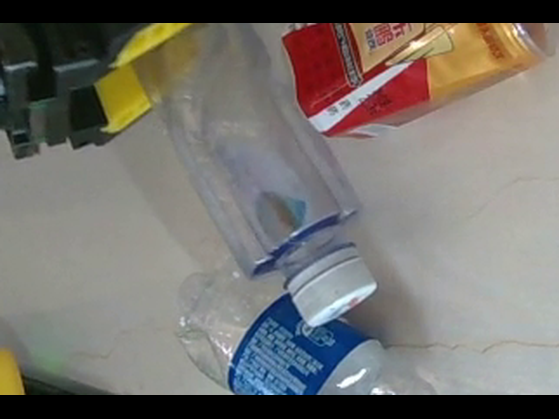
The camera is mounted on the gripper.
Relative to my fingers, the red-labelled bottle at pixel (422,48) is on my right.
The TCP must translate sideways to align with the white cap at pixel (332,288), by 0.3 in right.
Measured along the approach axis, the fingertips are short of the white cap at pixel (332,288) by 5.8 in.
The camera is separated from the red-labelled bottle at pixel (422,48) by 9.6 in.
